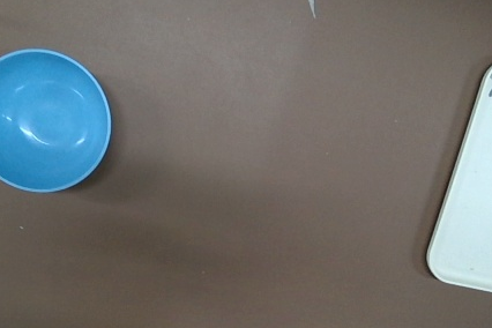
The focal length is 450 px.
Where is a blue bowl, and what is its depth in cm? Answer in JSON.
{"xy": [38, 119], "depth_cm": 46.2}
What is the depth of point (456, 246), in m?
0.521
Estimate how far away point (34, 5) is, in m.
0.454
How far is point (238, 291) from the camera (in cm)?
51.7
